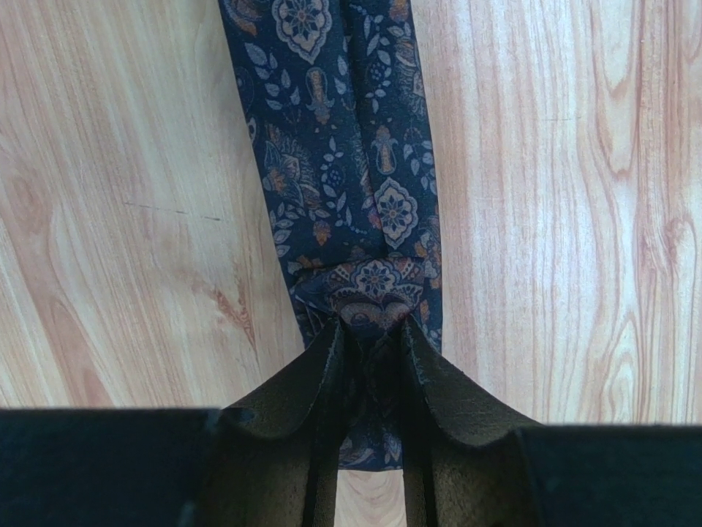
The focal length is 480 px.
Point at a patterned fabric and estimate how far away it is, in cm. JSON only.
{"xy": [322, 52], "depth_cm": 12.7}
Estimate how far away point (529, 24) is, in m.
0.134
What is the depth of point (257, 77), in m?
0.129
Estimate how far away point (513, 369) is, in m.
0.165
